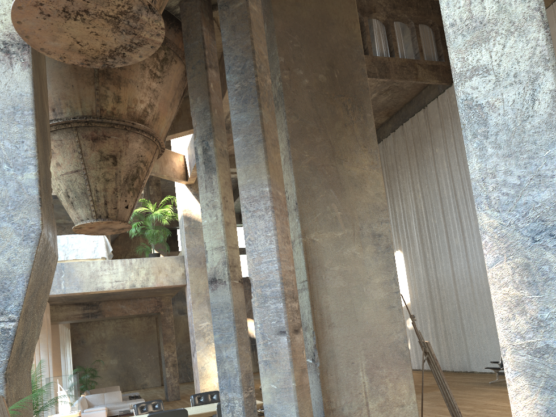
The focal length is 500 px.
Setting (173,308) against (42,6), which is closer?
(42,6)

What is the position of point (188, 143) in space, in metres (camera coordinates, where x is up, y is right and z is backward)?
(1.56, -2.18, -12.52)

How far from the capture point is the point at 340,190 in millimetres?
5529

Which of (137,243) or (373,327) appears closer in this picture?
(373,327)

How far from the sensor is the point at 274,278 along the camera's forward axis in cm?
424

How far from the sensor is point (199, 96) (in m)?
6.64

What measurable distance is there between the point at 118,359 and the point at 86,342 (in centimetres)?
187

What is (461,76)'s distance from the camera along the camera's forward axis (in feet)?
6.11

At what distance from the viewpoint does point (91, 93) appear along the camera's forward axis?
22.1 feet

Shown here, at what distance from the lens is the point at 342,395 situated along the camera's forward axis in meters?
4.88

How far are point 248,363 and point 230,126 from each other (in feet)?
43.4

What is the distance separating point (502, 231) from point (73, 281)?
36.0 ft

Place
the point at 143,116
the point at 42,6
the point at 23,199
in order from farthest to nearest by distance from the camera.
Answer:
the point at 143,116, the point at 23,199, the point at 42,6

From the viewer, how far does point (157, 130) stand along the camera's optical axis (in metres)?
7.51

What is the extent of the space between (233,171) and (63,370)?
35.7 ft

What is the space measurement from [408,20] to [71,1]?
1484 centimetres

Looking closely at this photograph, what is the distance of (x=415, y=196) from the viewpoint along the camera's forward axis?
17.4 m

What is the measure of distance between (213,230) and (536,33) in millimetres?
4801

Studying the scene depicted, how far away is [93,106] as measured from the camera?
6768 millimetres

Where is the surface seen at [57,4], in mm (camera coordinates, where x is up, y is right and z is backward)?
(1074, -1173, -2820)

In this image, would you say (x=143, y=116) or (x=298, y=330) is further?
(x=143, y=116)

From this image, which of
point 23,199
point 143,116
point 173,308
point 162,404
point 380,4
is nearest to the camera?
point 23,199

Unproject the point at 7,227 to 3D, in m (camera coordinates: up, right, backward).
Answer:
(-0.16, -2.25, -4.17)
